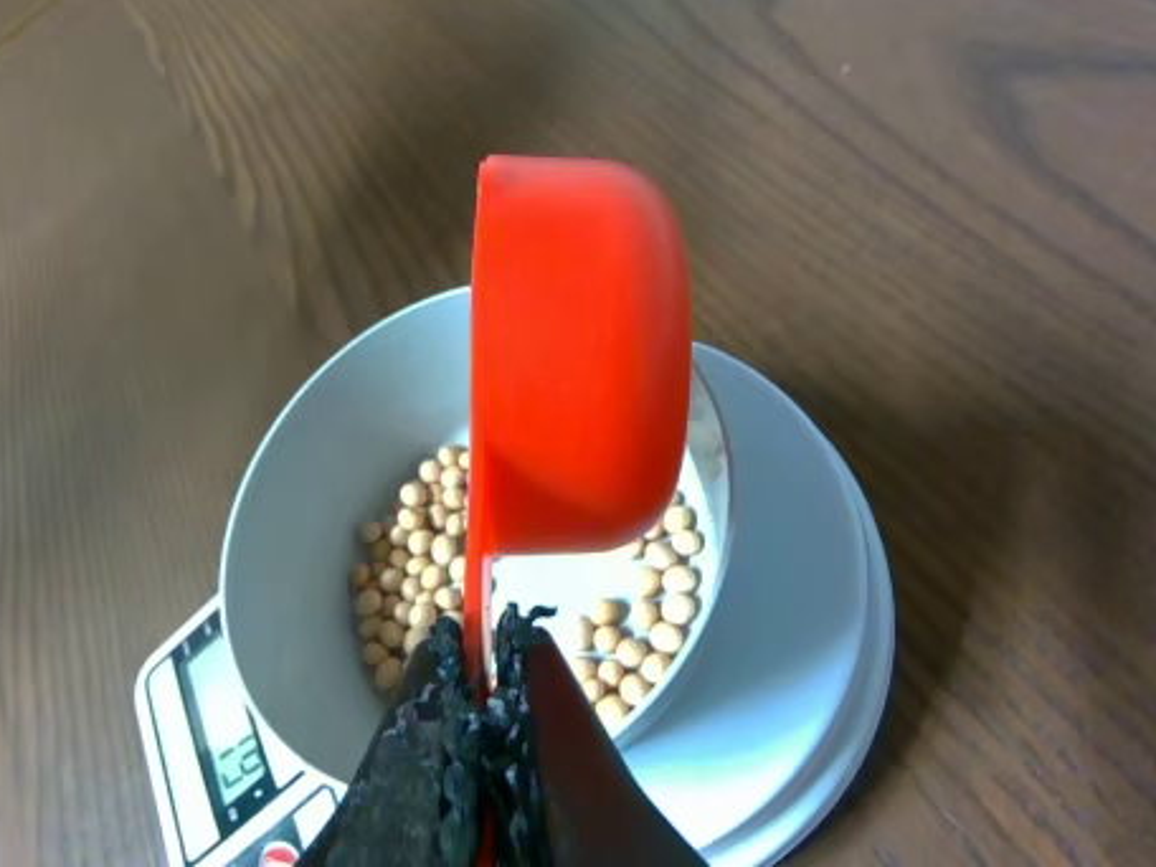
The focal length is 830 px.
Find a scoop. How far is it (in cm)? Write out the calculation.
Position in the image: (584, 338)
Edges: (474, 424), (686, 429)
Span in pixels = √((686 - 474)² + (429 - 424)²) = 212 px
Real span ≈ 2.8 cm
Distance = focal length × real span / span in pixels = 830 × 2.8 / 212 = 11.0 cm
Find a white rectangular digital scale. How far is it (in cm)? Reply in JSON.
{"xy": [247, 804], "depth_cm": 23.6}
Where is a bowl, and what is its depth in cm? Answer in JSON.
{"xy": [376, 409], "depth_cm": 22.3}
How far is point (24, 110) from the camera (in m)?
0.646
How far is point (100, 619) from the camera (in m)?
0.326
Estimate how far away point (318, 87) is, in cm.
46.4
